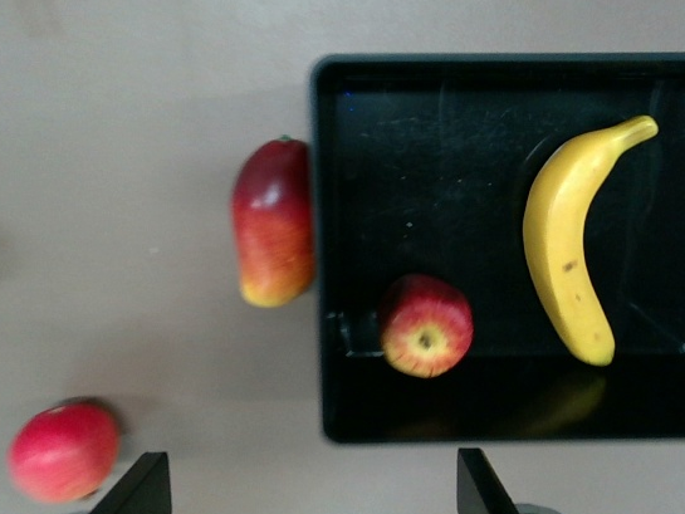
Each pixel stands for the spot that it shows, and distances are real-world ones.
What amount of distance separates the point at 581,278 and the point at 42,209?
1.332 ft

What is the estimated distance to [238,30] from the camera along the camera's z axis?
1.089ft

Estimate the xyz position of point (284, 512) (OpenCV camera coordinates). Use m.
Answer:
(-0.057, 0.253, 0.471)

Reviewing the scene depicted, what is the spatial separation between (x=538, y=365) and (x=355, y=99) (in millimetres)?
257

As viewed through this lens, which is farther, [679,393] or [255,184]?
[679,393]

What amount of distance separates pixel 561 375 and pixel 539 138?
185 mm

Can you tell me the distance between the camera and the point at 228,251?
382mm

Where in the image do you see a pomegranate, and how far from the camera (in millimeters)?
[62, 449], 374 millimeters

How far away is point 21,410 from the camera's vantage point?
432mm

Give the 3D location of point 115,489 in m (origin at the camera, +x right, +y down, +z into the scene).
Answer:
(-0.059, 0.060, 0.124)

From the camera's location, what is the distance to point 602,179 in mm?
340

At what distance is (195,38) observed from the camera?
333mm

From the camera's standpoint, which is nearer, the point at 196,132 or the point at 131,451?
the point at 196,132

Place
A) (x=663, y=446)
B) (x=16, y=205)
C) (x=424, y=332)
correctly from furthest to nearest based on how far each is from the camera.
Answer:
1. (x=663, y=446)
2. (x=16, y=205)
3. (x=424, y=332)

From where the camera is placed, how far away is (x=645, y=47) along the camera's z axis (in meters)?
0.335

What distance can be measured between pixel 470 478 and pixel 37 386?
1.401ft

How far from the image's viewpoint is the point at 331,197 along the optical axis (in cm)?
36.2

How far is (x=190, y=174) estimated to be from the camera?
36.2 cm
